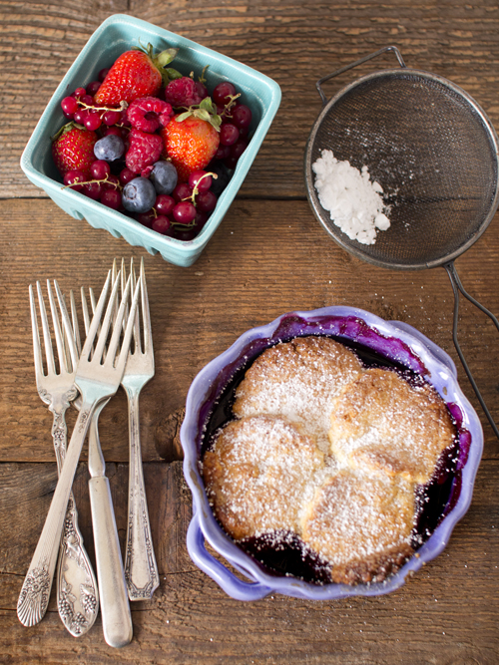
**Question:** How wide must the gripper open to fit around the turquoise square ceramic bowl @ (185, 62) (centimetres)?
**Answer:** 10.8

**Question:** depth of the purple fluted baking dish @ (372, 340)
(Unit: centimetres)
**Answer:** 30.3

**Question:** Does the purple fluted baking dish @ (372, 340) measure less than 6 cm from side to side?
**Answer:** No.

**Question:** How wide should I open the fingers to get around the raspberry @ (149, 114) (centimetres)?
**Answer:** 2.2

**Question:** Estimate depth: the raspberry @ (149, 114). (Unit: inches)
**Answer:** 11.5

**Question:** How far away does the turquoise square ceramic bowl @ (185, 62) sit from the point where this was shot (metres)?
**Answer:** 0.316

